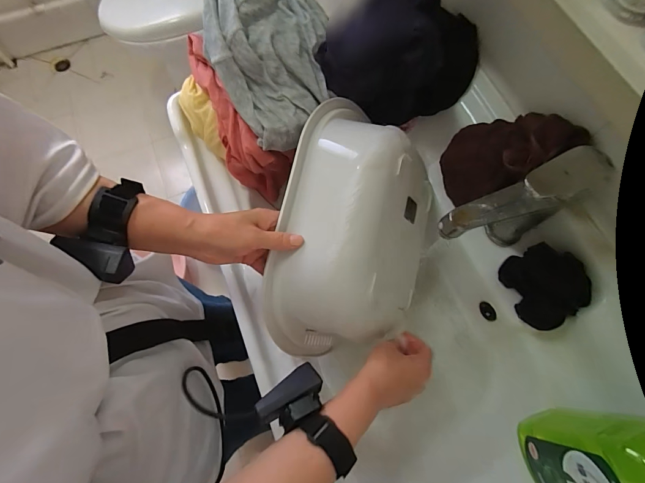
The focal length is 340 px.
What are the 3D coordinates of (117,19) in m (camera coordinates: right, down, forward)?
(-0.693, -0.751, 1.165)

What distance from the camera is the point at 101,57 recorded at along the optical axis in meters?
1.56

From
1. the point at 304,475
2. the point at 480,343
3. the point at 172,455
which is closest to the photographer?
the point at 304,475

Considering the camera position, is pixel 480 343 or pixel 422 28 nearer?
pixel 422 28

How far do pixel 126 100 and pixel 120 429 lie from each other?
165.1 cm

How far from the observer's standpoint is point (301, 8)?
44.8cm

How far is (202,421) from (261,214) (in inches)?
10.40

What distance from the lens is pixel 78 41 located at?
61.30 inches

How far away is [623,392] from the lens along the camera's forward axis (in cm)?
41.3

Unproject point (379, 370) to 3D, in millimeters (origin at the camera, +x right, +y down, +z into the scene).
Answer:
(63, 142, 379)

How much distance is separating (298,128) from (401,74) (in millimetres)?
159

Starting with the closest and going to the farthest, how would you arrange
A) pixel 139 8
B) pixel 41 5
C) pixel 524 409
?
pixel 524 409, pixel 139 8, pixel 41 5

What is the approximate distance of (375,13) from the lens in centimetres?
43.3

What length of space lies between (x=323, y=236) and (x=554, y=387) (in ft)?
1.24

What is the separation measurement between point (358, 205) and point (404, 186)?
86mm

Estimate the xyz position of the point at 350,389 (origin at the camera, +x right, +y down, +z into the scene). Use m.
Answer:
(0.029, 0.152, 0.352)

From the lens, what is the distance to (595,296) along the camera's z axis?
0.44 meters

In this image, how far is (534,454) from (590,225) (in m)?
0.28

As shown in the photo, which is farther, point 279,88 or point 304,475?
point 279,88

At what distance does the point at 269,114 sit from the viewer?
0.44 metres

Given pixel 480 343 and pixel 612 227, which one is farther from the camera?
pixel 480 343

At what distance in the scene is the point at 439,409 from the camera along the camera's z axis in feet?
1.67

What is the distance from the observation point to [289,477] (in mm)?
282
